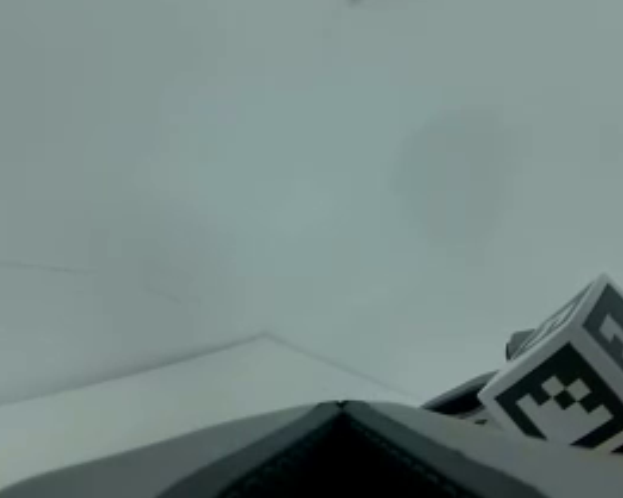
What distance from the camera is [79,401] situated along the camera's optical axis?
1.233ft

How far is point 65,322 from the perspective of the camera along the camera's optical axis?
1.224ft

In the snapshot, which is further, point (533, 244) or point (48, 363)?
point (533, 244)

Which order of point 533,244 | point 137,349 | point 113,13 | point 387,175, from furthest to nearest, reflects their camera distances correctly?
1. point 387,175
2. point 533,244
3. point 137,349
4. point 113,13

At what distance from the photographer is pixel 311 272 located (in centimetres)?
75.0

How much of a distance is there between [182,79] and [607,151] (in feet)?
2.267

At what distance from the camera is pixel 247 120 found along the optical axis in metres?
0.561

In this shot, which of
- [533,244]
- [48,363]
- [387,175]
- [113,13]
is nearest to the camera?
[113,13]

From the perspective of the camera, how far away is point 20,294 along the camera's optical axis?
0.319 meters

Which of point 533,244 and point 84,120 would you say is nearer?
point 84,120

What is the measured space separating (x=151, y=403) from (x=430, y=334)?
476mm

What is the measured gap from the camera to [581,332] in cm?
13.0

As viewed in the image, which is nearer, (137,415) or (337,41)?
(137,415)

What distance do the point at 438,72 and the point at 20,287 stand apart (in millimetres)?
744

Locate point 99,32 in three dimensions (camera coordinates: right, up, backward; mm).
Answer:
(-225, 221, -315)

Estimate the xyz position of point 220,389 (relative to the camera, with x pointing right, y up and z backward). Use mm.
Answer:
(-134, -205, -505)

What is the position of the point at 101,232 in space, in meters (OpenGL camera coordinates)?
(-0.243, 0.018, -0.392)

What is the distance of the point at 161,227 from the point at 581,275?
2.192ft

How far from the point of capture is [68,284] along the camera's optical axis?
36.7 cm

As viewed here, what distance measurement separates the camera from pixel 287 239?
0.775 m

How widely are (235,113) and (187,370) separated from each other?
1.321ft

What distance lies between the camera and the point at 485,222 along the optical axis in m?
0.599

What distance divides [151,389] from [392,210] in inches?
19.94
